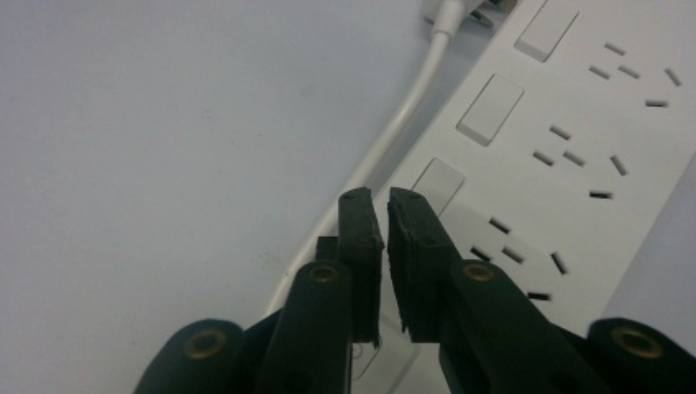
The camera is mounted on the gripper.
The camera's distance to the spot at (552, 105) comes out to 13 cm.
The spot at (217, 250) and the spot at (206, 271) sit about 1 cm from each other.
From the viewpoint of this photo, the spot at (38, 297) is 16 cm away.
Looking through the camera, the spot at (330, 155) is about 17 cm away.
The real-world distance between the spot at (330, 155) and the spot at (38, 297) is approximately 15 cm.
